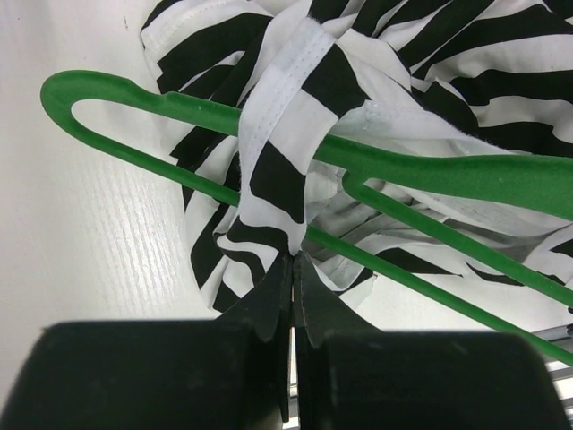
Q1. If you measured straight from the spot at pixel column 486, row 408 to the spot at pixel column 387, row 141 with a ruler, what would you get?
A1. roughly 11.9 cm

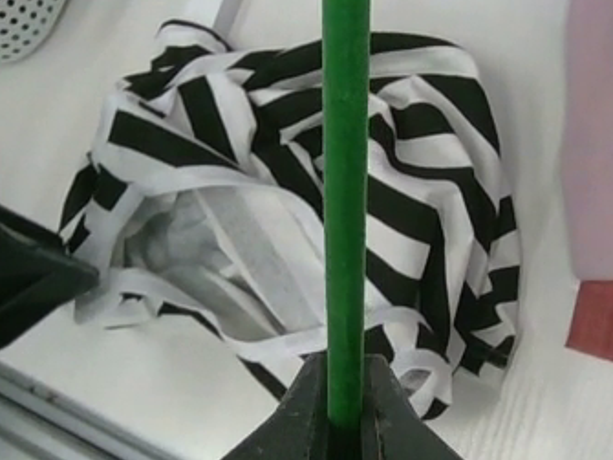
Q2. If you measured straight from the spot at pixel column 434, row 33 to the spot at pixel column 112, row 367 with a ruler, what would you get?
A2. roughly 31.2 cm

